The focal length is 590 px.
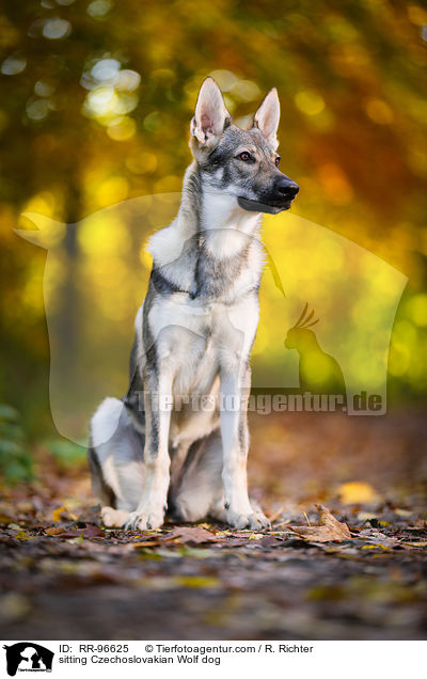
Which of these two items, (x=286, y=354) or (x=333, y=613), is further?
(x=286, y=354)

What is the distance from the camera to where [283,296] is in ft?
15.4

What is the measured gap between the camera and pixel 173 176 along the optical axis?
810 centimetres

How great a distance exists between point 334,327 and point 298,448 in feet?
8.48

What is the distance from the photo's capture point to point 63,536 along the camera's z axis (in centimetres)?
314

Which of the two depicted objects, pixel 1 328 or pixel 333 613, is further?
pixel 1 328

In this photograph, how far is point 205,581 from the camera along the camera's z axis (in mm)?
2271

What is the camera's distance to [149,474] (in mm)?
3475

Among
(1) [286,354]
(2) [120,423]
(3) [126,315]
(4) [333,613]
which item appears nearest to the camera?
(4) [333,613]

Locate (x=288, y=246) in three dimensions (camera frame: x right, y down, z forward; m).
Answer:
(0.94, -1.17, 7.41)

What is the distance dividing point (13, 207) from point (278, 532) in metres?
6.25

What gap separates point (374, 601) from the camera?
2.06m

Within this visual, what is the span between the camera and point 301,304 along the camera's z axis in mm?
5117

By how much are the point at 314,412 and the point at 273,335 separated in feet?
26.5

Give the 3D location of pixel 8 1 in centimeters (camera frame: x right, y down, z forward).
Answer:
(-217, -357, 625)

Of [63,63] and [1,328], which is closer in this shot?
[63,63]

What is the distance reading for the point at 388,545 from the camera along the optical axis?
3008mm

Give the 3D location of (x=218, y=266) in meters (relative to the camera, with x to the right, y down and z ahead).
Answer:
(0.03, -0.45, 3.67)

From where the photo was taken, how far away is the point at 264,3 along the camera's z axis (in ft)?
21.0

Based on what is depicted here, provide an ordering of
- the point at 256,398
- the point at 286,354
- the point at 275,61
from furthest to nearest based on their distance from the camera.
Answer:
the point at 275,61
the point at 256,398
the point at 286,354

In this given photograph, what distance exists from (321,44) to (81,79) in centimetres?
297

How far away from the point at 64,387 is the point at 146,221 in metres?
2.15

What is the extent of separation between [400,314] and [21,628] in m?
8.62
